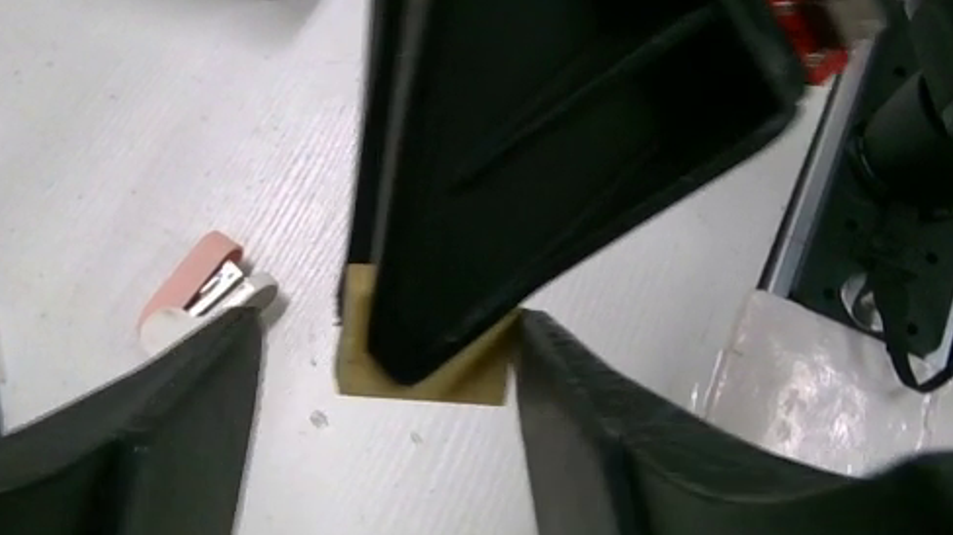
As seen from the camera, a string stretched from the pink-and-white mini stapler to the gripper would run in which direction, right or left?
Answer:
right
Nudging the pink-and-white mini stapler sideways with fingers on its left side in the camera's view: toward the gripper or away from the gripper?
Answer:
toward the gripper
